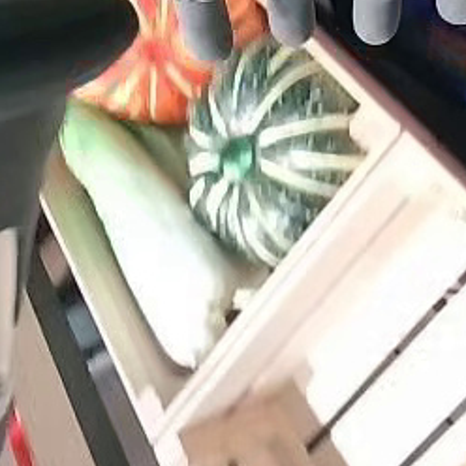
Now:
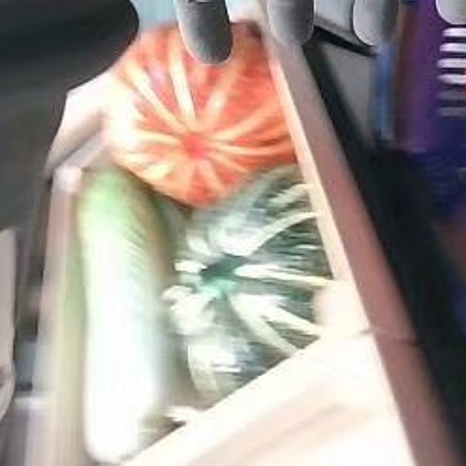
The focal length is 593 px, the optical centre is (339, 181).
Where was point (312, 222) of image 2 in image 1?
[310, 74]
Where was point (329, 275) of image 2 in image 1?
[348, 106]
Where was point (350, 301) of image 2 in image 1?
[378, 117]
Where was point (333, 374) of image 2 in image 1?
[384, 186]
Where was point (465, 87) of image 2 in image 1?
out of view
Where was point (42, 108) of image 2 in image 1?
on the gripper
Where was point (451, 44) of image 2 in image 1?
out of view
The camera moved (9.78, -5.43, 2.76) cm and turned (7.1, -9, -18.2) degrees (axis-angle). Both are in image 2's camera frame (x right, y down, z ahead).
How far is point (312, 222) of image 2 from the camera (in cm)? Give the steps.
Match in image 1: (310, 74)
Lens distortion: small
Without the rotation = (310, 74) rotated by (-7.1, 9, 18.2) degrees = (425, 158)
Shift in x = 425 − 312 = 113 px
Pixels from centre = 425 − 339 = 86 px
Depth = (focal length × move right − pixels from centre × move ahead) ÷ shift = (593 × 9.78 − 86 × 2.76) ÷ 113 = (5799.54 − 237.36) ÷ 113 = 5562.18 ÷ 113 = 49.2 cm
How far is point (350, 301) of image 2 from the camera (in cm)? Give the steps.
Match in image 1: (378, 117)
Lens distortion: small
Without the rotation = (378, 117) rotated by (-7.1, 9, 18.2) degrees = (478, 220)
Shift in x = 478 − 350 = 128 px
Pixels from centre = 478 − 339 = 139 px
Depth = (focal length × move right − pixels from centre × move ahead) ÷ shift = (593 × 9.78 − 139 × 2.76) ÷ 128 = (5799.54 − 383.64) ÷ 128 = 5415.9 ÷ 128 = 42.3 cm
